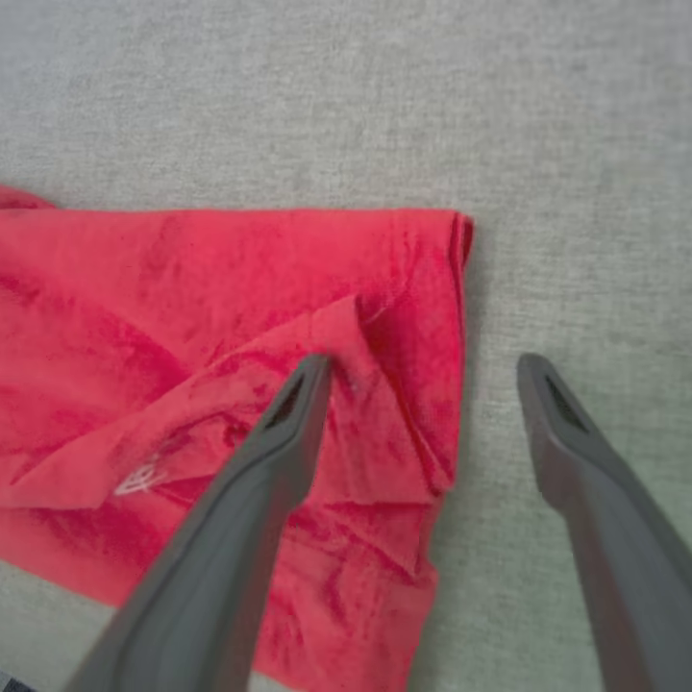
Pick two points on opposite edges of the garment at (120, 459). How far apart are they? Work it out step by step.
Physical size ≈ 12.2 cm
Opposite edges: (111, 603), (138, 212)
Size in pixels = √((138 - 111)² + (603 - 212)²) = 392 px
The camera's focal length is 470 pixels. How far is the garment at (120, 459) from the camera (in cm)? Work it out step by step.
Depth = focal length × physical size / size in pixels = 470 × 12.2 / 392 = 14.6 cm
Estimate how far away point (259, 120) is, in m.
0.145
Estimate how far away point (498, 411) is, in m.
0.119
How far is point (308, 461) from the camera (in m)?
0.088
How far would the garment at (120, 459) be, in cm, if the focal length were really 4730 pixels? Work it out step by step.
Depth = focal length × physical size / size in pixels = 4730 × 12.2 / 392 = 147.2 cm
